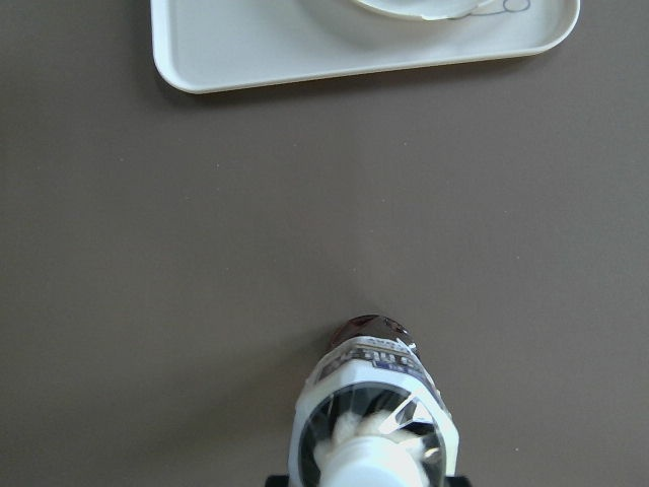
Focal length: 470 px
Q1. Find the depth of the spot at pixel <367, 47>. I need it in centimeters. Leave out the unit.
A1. 34.5

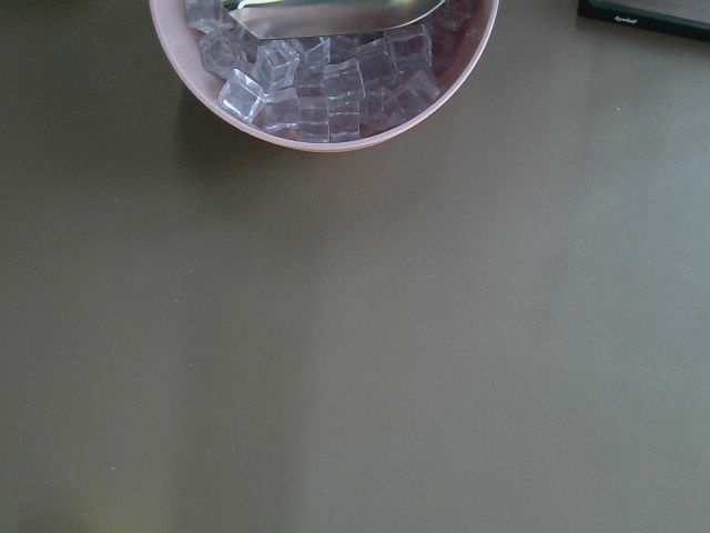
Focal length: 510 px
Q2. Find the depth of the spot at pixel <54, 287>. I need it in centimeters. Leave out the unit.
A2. 38.3

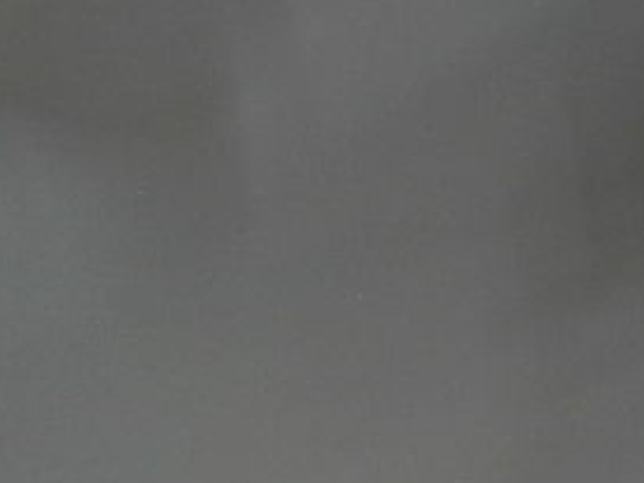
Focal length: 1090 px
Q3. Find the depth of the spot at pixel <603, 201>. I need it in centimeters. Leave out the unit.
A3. 42.0

